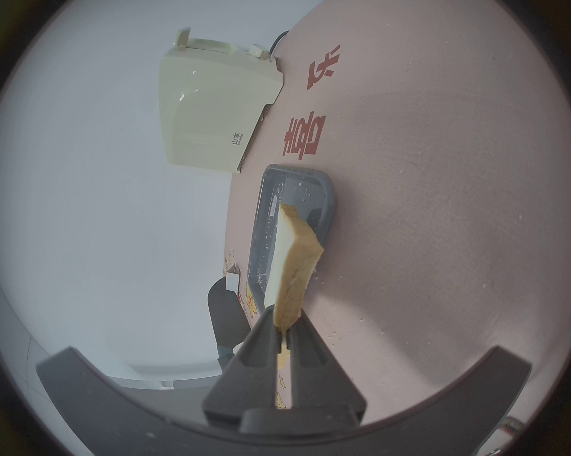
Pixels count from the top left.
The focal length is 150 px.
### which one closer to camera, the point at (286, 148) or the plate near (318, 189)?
The nearer one is the plate near (318, 189).

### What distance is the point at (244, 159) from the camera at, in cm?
Roughly 28.8 cm.

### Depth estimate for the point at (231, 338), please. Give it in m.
It's about 0.213 m away.

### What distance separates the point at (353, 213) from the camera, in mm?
The camera is 78 mm from the point at (353, 213).

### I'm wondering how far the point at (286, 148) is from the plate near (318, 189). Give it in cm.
Around 7.2 cm, point to point.

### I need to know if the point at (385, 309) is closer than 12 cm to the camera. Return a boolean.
True

